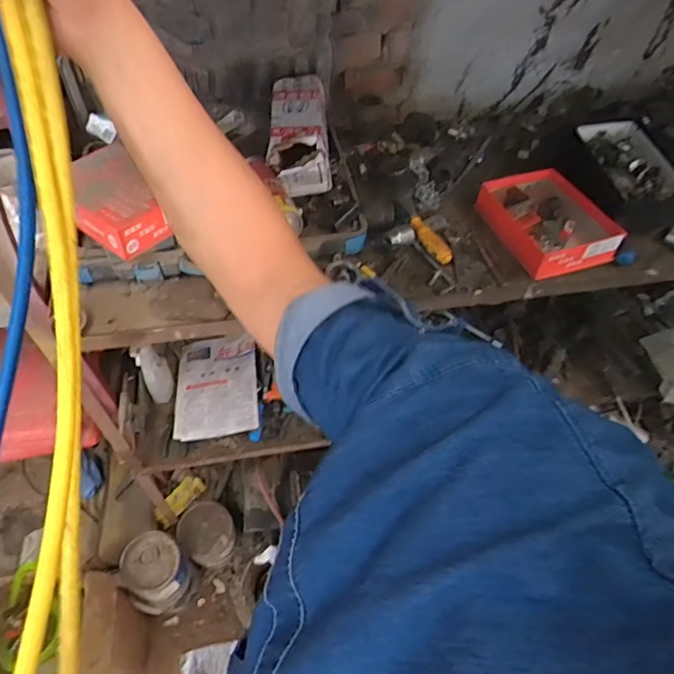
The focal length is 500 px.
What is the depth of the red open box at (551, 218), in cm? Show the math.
Endpoints: (492, 180), (594, 268)
Physical size ≈ 23.3 cm
Size in the image = √((594 − 492)² + (268 − 180)²) = 135 px
Depth = focal length × physical size / size in the image = 500 × 23.3 / 135 = 86.3 cm
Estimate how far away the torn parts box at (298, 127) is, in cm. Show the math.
Endpoints: (292, 77), (301, 197)
Physical size ≈ 21.7 cm
Size in the image = √((301 − 292)² + (197 − 77)²) = 120 px
Depth = focal length × physical size / size in the image = 500 × 21.7 / 120 = 90.4 cm
